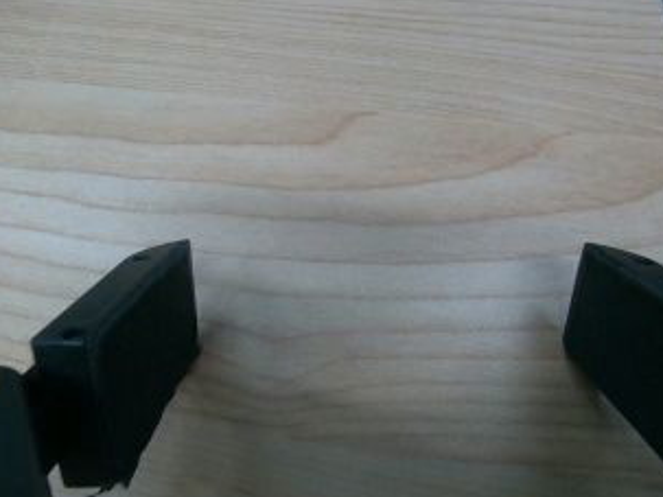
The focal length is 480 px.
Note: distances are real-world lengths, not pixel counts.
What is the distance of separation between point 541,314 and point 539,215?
0.085 ft

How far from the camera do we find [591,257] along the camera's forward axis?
0.083 meters

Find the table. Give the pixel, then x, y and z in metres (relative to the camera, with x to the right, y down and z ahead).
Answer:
(331, 128), at (0.000, -0.033, 0.130)

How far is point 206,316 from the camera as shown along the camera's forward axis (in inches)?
4.16

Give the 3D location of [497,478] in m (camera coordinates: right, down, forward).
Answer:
(0.032, 0.044, 0.090)

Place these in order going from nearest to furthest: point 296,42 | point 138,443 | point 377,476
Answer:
1. point 138,443
2. point 377,476
3. point 296,42

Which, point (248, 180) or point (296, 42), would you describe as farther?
point (296, 42)

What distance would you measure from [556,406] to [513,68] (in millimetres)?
96

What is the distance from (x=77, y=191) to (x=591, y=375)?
0.126 metres

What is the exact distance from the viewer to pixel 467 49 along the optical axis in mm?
144

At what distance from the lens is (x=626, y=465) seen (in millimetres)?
91

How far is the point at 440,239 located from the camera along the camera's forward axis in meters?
0.114

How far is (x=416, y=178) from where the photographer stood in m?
0.122

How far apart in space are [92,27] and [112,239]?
3.19 inches

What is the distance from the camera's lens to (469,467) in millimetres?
91

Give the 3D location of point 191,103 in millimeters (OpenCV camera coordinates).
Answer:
(-40, -41, 135)

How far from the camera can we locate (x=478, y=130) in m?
0.129

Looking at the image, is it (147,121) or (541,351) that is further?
(147,121)
